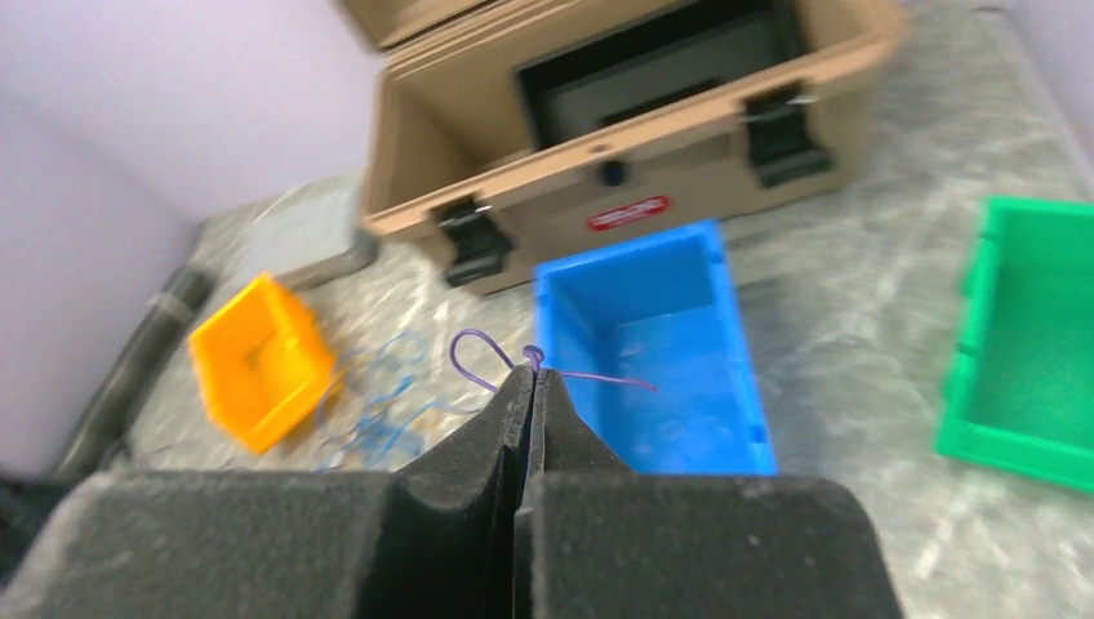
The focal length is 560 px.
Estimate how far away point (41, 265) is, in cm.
75.0
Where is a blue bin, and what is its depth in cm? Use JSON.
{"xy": [645, 270], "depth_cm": 46.9}
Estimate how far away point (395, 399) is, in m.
0.610
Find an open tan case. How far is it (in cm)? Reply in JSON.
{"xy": [579, 167], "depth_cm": 43.0}
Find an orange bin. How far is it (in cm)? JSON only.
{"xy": [258, 360], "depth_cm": 71.3}
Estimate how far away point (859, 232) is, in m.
0.502
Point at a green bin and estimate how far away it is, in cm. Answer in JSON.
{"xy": [968, 348], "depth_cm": 35.5}
